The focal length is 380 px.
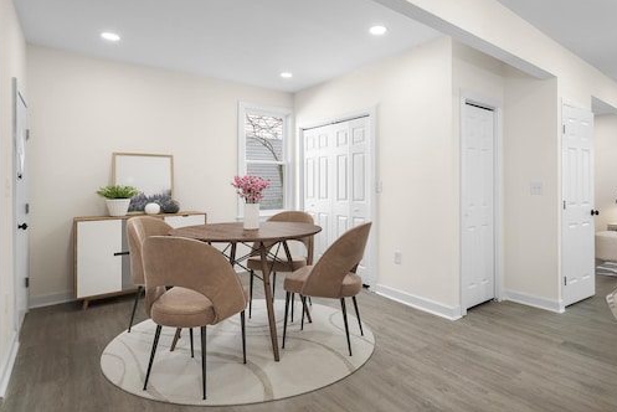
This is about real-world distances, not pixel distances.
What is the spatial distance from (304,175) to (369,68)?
5.59ft

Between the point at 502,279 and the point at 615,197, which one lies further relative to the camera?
the point at 615,197

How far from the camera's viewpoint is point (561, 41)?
332 centimetres

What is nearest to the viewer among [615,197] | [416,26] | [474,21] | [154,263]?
[154,263]

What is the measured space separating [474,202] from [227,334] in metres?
2.49

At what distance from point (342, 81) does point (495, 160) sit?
2.02 meters

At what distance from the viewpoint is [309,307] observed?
3.42 meters

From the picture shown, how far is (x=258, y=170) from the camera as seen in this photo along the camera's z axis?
534cm

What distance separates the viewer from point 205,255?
2.03m

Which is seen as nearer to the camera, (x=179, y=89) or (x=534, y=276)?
(x=534, y=276)

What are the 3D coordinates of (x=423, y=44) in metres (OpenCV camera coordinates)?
(1.09, -1.52, 3.44)

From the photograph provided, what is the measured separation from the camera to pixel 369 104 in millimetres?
4101

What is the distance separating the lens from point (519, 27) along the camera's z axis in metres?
2.90

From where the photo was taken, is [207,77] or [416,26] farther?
[207,77]

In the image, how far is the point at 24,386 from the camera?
7.57 feet

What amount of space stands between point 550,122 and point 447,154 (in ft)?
3.65

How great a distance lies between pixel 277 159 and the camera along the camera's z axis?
215 inches

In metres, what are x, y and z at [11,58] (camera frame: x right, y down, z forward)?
(-2.07, -1.04, 2.86)

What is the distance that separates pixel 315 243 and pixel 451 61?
2.77m

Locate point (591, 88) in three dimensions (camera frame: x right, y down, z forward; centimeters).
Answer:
(317, -131, 394)

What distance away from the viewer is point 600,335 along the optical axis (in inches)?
109

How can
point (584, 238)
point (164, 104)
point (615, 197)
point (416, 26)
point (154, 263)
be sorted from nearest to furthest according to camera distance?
1. point (154, 263)
2. point (416, 26)
3. point (584, 238)
4. point (164, 104)
5. point (615, 197)

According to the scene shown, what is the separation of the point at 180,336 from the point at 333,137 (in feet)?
9.19
